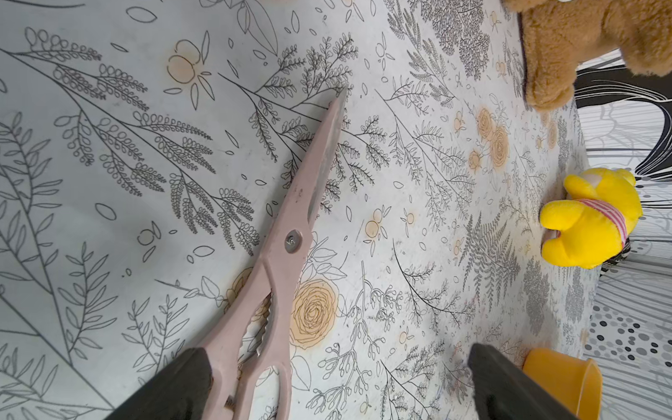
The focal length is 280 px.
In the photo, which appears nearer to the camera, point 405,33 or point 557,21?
point 405,33

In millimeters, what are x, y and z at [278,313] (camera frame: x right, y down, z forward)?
(-30, 51, 150)

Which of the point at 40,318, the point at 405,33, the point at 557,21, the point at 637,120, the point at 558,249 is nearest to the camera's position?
the point at 40,318

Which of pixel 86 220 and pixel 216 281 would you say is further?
pixel 216 281

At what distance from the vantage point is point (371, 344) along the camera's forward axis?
20.8 cm

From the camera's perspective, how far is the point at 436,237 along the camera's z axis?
0.812 feet

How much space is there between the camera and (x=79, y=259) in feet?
0.34

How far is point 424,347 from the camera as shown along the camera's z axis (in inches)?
9.88

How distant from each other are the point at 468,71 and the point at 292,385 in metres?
0.27

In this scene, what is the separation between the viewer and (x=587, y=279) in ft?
2.03

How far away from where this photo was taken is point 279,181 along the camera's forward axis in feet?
0.49

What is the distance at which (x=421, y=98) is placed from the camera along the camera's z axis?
0.714 feet

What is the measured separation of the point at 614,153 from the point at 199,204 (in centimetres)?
70.6

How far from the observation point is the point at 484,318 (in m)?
0.32

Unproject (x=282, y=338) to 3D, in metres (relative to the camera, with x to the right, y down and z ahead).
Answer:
(-0.028, 0.063, 0.150)

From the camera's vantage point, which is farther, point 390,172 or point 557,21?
point 557,21

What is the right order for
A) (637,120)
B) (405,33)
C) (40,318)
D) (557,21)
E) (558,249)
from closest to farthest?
(40,318) < (405,33) < (557,21) < (558,249) < (637,120)

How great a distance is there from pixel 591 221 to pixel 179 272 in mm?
460

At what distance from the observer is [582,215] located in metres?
0.37

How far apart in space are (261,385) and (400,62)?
21.1cm

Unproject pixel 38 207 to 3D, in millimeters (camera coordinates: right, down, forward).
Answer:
(-102, -1, 96)

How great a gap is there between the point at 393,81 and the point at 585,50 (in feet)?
0.85

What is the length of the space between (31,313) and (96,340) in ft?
0.07
